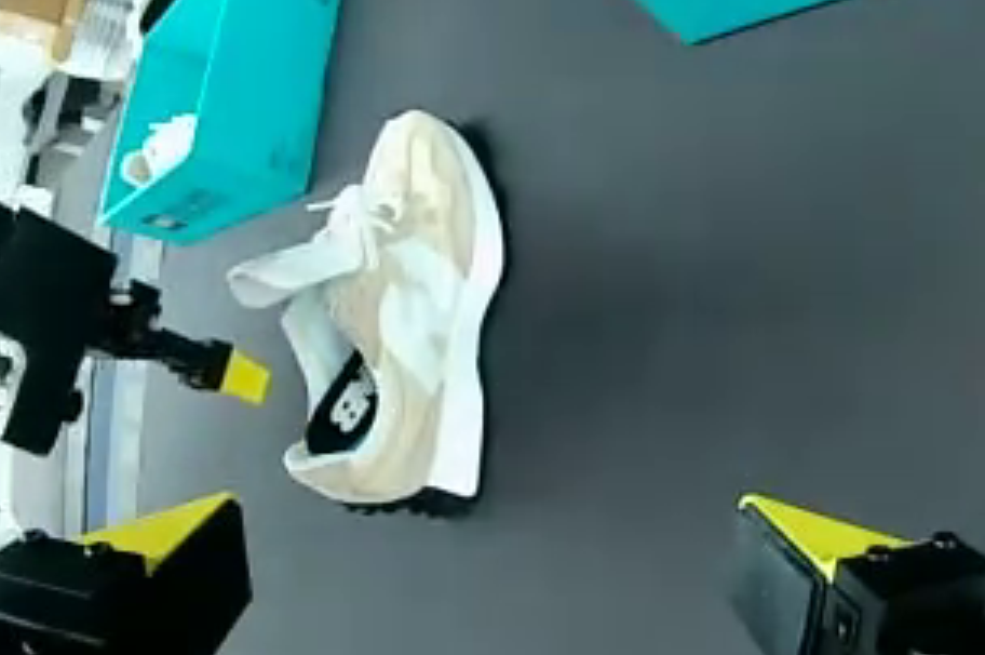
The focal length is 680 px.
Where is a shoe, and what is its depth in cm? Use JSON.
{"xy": [393, 286], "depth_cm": 42.7}
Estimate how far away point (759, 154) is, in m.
0.353
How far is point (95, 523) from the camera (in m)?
1.118
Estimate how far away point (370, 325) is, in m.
0.414
